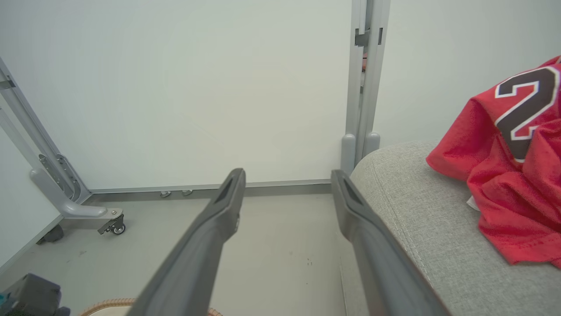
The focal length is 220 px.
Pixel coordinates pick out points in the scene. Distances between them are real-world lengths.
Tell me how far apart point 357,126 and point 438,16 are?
300 millimetres

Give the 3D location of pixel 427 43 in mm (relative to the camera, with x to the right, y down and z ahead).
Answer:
(340, -267, 485)

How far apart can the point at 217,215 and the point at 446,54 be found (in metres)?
0.647

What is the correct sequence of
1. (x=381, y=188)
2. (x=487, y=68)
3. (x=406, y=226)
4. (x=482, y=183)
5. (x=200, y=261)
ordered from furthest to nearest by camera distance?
(x=487, y=68)
(x=381, y=188)
(x=406, y=226)
(x=482, y=183)
(x=200, y=261)

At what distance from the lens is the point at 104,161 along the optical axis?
27.84 inches

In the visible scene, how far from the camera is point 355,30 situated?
48.3 centimetres

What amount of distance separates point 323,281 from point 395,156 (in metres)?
0.348

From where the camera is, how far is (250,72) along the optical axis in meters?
0.540

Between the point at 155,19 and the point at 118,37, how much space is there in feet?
0.369

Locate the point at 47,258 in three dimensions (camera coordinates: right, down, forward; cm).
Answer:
(-73.1, 31.4, 62.5)

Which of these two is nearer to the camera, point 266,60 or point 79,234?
point 266,60

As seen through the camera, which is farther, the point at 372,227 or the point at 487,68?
the point at 487,68

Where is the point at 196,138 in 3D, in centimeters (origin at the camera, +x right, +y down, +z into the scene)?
(-25.4, -5.9, 64.6)

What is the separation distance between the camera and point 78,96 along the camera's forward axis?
1.938 feet

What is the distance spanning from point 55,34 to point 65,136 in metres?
0.315

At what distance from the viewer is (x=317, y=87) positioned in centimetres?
55.2

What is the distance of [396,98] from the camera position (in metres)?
0.555

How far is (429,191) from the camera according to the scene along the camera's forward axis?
0.239 m

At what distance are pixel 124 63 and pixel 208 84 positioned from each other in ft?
0.732

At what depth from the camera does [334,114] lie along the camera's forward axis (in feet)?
1.925

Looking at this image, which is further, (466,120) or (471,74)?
(471,74)

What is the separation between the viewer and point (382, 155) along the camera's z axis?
340 millimetres

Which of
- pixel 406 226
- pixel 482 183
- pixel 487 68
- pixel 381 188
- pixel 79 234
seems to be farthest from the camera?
pixel 79 234
